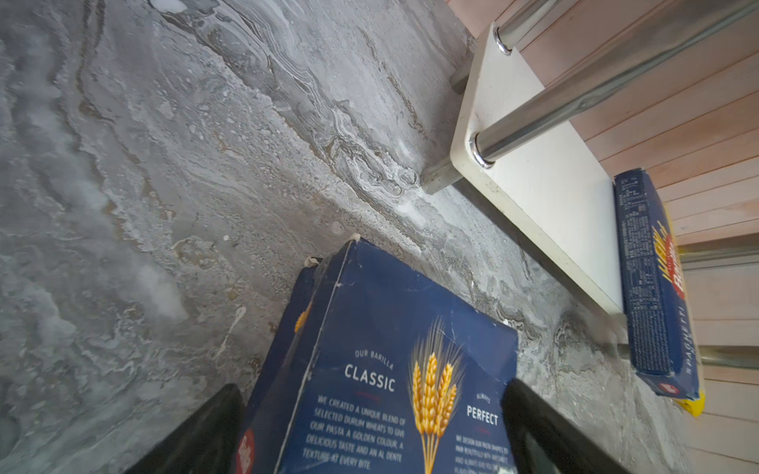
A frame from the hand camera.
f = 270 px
Is 5 centimeters more than the distance from the fingertips to the slim Barilla box at x=388, y=369?
Yes
